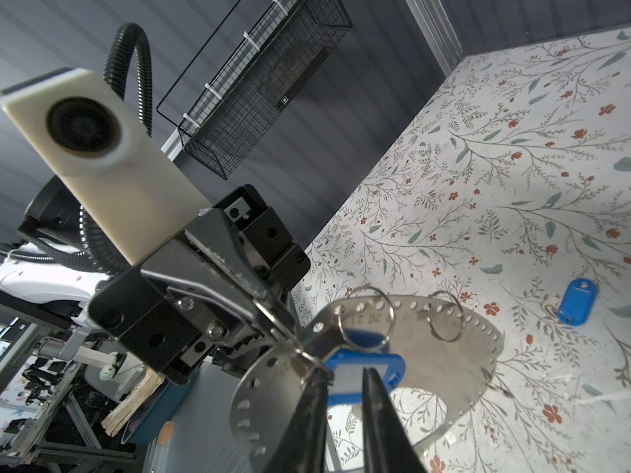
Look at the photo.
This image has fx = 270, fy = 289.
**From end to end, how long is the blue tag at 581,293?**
roughly 4.9 centimeters

